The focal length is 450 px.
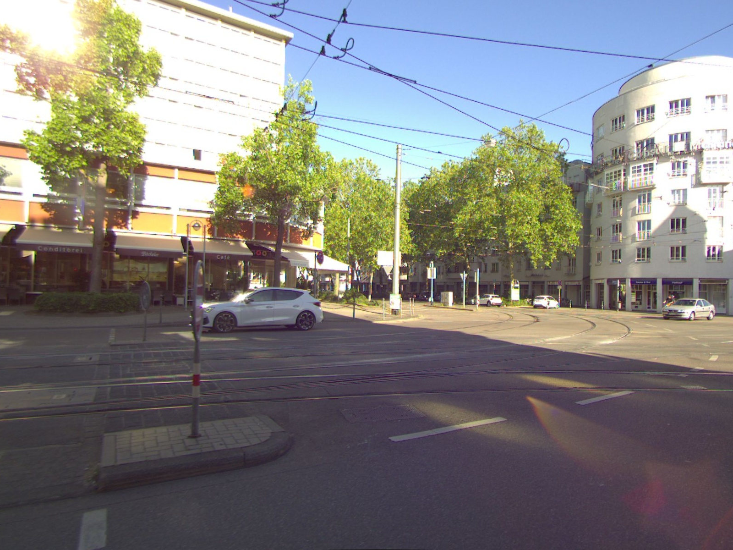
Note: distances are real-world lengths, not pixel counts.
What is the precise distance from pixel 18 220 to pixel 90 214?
323cm

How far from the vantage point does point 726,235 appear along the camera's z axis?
43.2m

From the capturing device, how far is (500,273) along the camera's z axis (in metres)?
76.0

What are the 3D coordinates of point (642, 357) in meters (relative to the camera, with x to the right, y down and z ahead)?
(6.10, 1.76, 9.74)

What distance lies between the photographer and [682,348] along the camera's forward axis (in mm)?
11910

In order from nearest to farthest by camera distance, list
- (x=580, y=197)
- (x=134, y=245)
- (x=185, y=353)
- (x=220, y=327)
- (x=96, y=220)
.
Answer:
(x=185, y=353) → (x=220, y=327) → (x=96, y=220) → (x=134, y=245) → (x=580, y=197)

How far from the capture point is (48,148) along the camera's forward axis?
19.4 metres

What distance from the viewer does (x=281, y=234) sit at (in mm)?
29596

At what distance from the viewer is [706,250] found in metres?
43.4

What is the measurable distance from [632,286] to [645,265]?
480 cm

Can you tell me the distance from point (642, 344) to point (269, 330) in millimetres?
10933

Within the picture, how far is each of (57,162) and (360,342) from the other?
723 inches

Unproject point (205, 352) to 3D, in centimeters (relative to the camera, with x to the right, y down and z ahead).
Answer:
(-317, 147, 900)

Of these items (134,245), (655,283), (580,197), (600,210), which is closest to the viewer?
(134,245)

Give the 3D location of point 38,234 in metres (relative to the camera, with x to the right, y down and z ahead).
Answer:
(-15.66, -1.86, 22.16)

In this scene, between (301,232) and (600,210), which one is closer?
(301,232)

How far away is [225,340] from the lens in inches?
438

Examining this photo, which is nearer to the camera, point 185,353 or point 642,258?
point 185,353

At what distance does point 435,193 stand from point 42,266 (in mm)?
57009

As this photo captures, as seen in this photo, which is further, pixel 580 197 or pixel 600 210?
pixel 580 197

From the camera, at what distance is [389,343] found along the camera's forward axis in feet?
36.5

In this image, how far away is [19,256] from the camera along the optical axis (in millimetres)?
30766

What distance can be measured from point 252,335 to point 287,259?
21139mm
